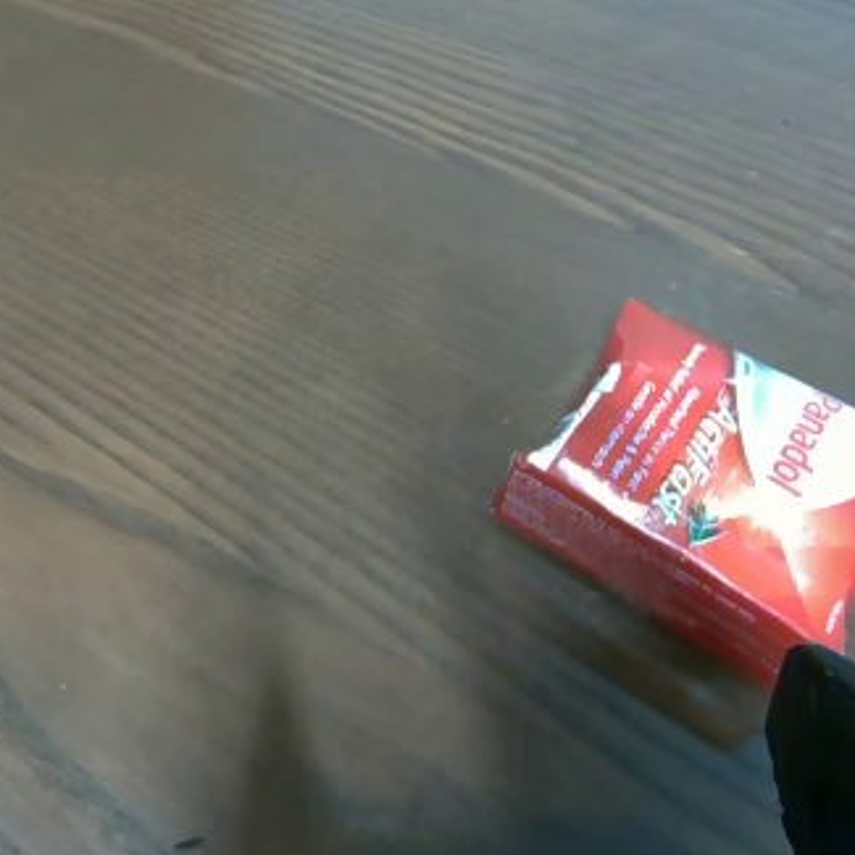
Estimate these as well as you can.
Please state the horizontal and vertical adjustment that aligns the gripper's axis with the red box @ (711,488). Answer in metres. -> It's 0.088 metres right and 0.037 metres down in the gripper's frame.
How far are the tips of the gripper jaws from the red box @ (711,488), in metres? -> That's about 0.139 metres.
